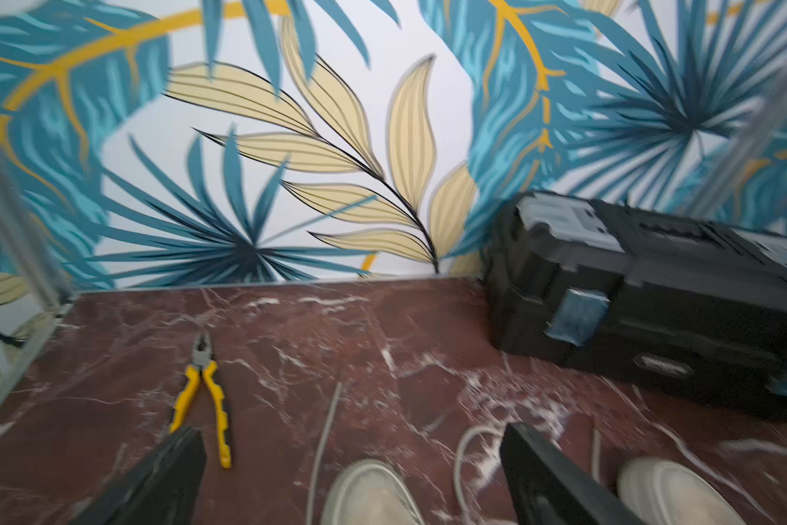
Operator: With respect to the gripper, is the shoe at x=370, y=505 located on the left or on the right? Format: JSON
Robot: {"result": "right"}
